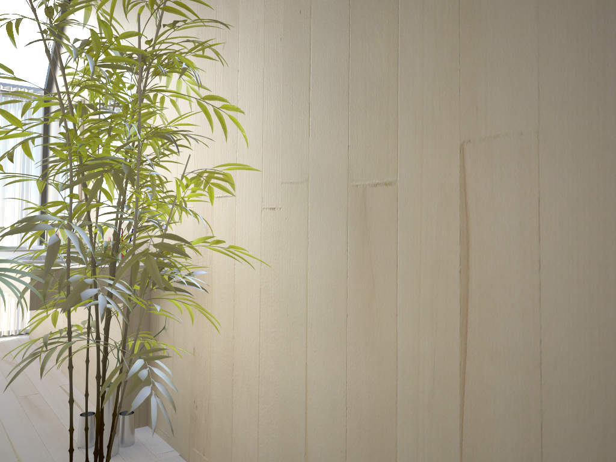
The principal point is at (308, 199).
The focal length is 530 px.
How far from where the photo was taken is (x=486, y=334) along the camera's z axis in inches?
42.8

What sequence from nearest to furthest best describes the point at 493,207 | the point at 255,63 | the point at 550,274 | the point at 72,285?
the point at 550,274 → the point at 493,207 → the point at 255,63 → the point at 72,285

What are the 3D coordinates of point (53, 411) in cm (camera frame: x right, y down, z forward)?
(-131, 110, 275)

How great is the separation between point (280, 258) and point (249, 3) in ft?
3.06

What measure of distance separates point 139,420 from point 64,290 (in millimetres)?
734

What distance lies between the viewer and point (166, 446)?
92.3 inches

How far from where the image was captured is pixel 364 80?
1413mm

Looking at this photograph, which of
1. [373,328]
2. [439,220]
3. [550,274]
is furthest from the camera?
[373,328]

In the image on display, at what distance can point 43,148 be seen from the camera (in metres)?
4.69

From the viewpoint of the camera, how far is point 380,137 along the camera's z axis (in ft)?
4.45

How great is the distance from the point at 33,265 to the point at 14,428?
1.71m

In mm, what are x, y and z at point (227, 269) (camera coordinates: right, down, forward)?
(-299, 261, 1982)

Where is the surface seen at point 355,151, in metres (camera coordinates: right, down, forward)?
(0.13, -0.13, 1.43)

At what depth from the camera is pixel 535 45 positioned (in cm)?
102

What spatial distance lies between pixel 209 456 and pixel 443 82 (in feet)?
5.45

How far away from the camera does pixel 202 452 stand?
2093mm

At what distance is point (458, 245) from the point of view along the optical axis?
1.15 metres

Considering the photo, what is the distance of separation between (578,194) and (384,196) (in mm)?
484

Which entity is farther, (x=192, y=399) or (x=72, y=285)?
(x=72, y=285)

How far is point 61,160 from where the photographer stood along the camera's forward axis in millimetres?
1447

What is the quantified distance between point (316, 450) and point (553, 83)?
1.16 meters

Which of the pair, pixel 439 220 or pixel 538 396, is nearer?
pixel 538 396

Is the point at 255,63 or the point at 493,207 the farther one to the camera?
the point at 255,63
